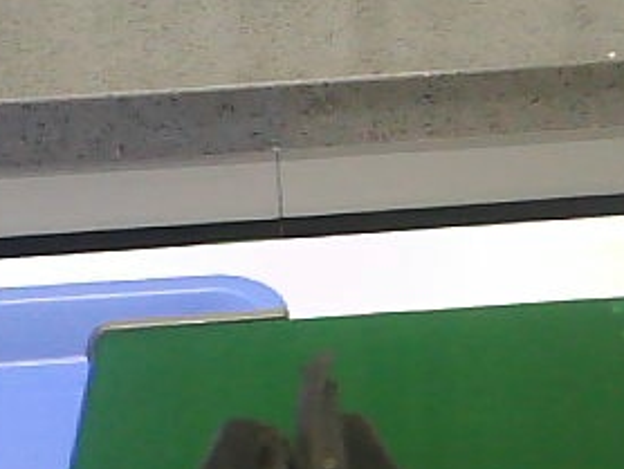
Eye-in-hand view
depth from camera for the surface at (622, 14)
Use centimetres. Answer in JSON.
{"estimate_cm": 61.1}
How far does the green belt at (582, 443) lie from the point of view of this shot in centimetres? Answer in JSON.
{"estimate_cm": 37.0}
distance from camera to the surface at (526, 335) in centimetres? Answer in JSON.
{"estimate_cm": 41.9}
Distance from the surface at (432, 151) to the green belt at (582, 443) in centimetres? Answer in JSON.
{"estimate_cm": 25.0}
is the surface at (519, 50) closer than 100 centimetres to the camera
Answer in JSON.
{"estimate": true}
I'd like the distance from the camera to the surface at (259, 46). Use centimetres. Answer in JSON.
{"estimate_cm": 60.9}
